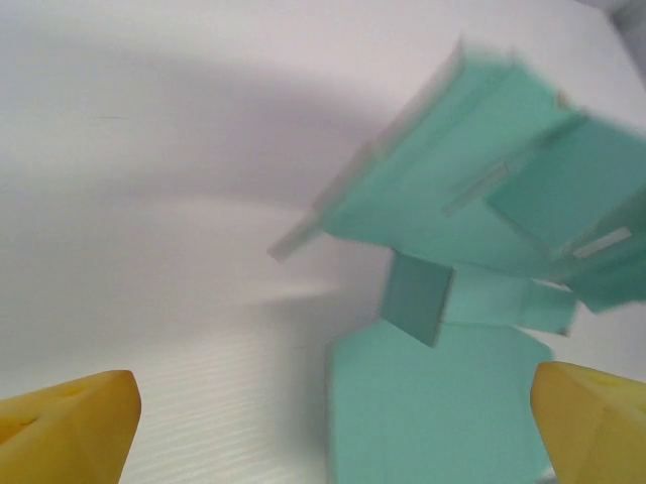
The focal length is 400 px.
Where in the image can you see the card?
(444, 202)

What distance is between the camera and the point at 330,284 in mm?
258

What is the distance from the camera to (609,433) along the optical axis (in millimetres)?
68

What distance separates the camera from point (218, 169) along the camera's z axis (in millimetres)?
252

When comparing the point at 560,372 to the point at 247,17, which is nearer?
the point at 560,372

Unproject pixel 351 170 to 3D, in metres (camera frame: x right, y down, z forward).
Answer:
(0.024, -0.054, 0.303)

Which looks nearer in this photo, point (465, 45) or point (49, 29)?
point (49, 29)

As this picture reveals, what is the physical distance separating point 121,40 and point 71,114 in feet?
0.219

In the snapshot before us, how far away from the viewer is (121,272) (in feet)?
0.673

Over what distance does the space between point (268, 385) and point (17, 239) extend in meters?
0.146

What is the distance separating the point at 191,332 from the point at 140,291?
3.4cm

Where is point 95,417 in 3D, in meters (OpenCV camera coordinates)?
(-0.046, 0.036, 0.080)

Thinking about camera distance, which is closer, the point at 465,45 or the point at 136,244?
the point at 136,244

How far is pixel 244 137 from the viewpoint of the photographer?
270mm

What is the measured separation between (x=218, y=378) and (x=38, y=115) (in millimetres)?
174

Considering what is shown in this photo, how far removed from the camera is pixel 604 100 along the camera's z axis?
0.573m

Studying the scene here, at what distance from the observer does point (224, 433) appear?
0.199 metres

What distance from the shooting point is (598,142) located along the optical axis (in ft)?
0.417
